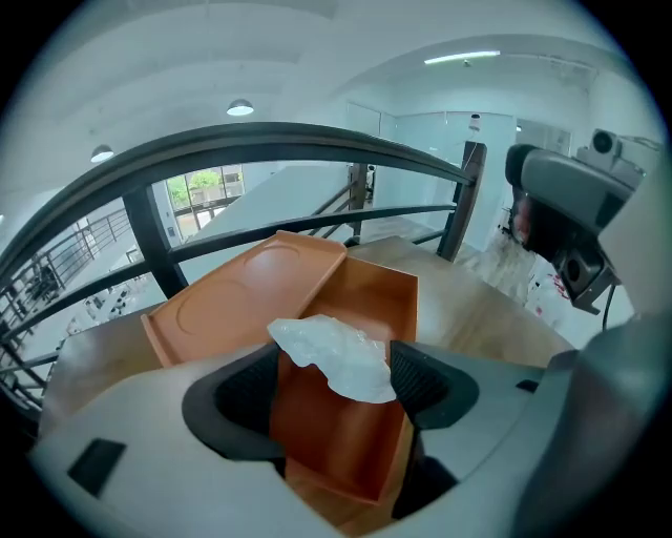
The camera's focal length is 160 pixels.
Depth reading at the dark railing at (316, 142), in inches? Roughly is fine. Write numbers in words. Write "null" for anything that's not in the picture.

twelve inches

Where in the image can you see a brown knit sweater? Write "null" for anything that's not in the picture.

null

